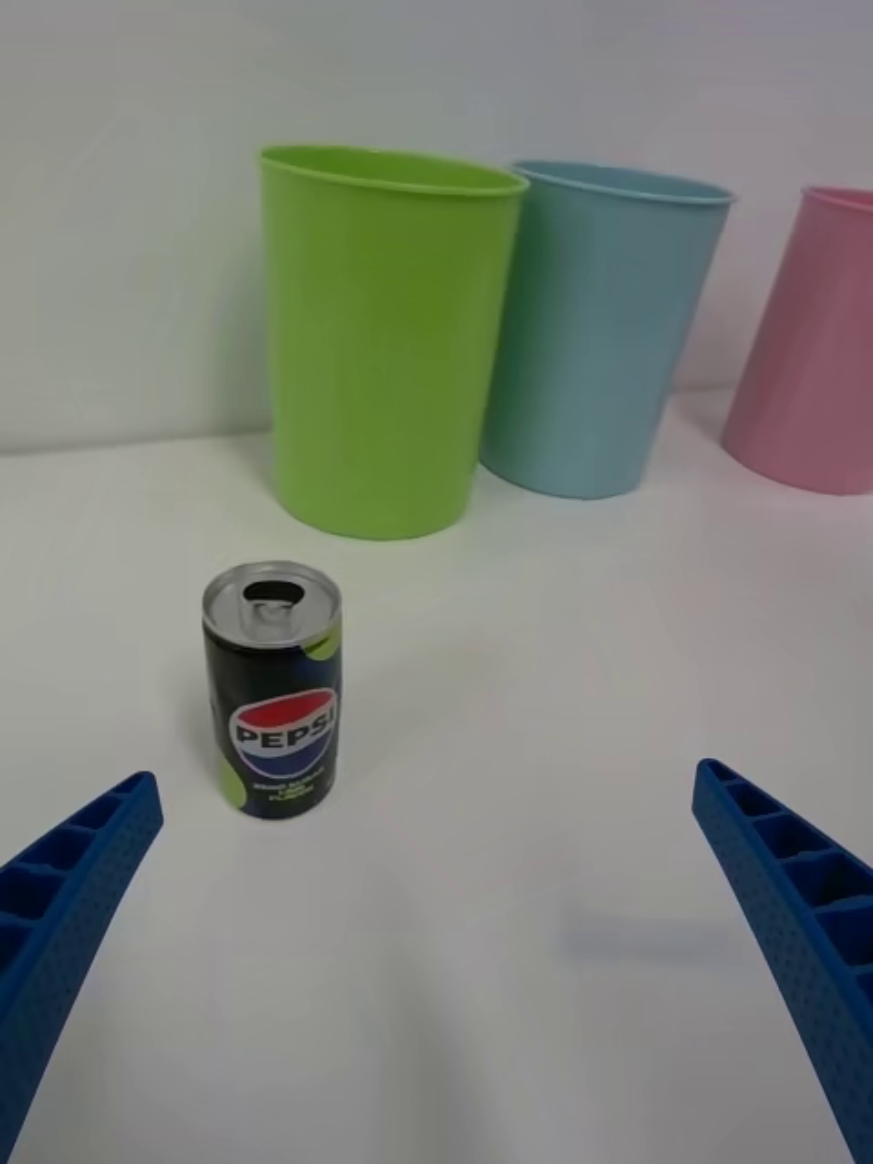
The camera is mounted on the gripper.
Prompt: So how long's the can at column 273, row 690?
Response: 4.3 inches

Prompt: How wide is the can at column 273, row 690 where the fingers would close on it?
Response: 2.0 inches

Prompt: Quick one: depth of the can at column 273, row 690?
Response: 10.3 inches

